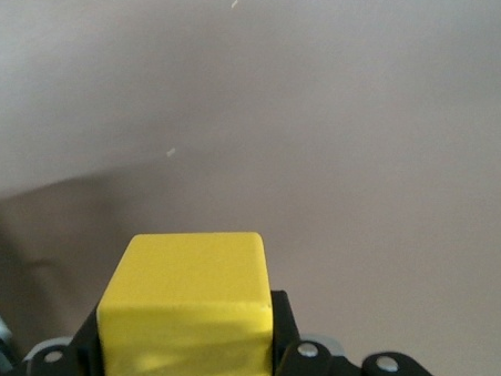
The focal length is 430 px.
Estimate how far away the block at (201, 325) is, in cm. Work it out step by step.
True size ≈ 4.9 cm
Endpoints: (99, 325), (272, 325)
Size in the image = 272 − 99 = 173 px
Depth = focal length × true size / size in the image = 430 × 4.9 / 173 = 12.2 cm
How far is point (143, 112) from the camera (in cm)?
41.6
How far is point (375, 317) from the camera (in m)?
0.486
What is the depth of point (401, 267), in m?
0.458
